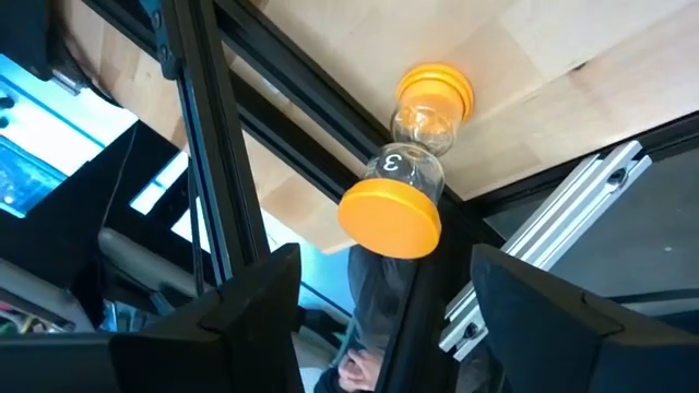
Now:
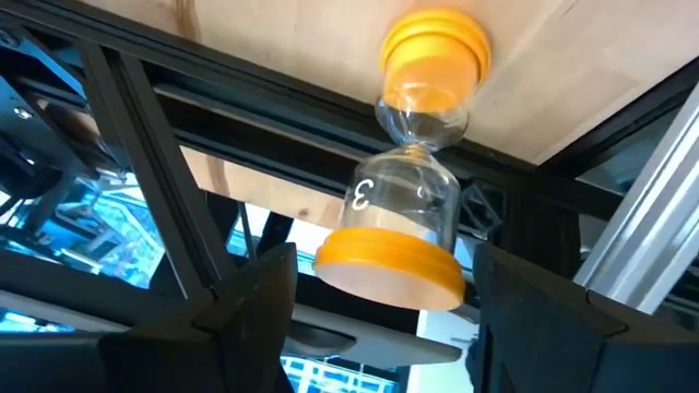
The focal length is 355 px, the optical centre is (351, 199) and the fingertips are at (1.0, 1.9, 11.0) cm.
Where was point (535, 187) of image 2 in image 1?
[458, 215]
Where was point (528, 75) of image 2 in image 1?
[484, 135]
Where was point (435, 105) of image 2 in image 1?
[436, 125]
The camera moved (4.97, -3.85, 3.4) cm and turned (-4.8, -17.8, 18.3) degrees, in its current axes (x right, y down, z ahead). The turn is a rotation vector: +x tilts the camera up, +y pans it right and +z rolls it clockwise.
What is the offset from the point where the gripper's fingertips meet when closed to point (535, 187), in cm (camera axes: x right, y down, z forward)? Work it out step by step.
Match in image 1: (458, 215)
Lens distortion: small
Corrected for the turn = (458, 215) rotated by (4.8, 17.8, -18.3) degrees = (589, 126)
Parallax in y = 126 − 187 = -61 px
Pixels from centre = 126 − 199 = -73 px
Depth = (focal length × move down − pixels from centre × move ahead) / parallax = (355 × (-3.85) − (-73) × 3.4) / (-61) = (-1366.75 − (-248.2)) / (-61) = -1118.55 / (-61) = 18.3 cm
Right of the camera = (x − centre x) × depth / focal length = (535 − 351) × 18.3 / 355 = 9.5 cm
Down from the camera = (y − centre y) × depth / focal length = (187 − 199) × 18.3 / 355 = -0.6 cm
Offset = (right, down, depth) − fingertips = (9.5, -0.6, 18.3) − (1.0, 1.9, 11.0) = (8.5, -2.5, 7.3) cm
Between the fingers? no
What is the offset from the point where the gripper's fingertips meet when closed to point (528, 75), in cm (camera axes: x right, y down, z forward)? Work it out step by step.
Match in image 1: (484, 135)
Lens distortion: small
Corrected for the turn = (484, 135) rotated by (4.8, 17.8, -18.3) degrees = (595, 22)
Parallax in x = 595 − 528 = 67 px
Pixels from centre = 595 − 351 = 244 px
Depth = (focal length × move right − pixels from centre × move ahead) / parallax = (355 × 4.97 − 244 × 3.4) / 67 = (1764.35 − 829.6) / 67 = 934.75 / 67 = 14.0 cm
Right of the camera = (x − centre x) × depth / focal length = (528 − 351) × 14.0 / 355 = 7.0 cm
Down from the camera = (y − centre y) × depth / focal length = (75 − 199) × 14.0 / 355 = -4.9 cm
Offset = (right, down, depth) − fingertips = (7.0, -4.9, 14.0) − (1.0, 1.9, 11.0) = (6.0, -6.8, 3.0) cm
Between the fingers? no
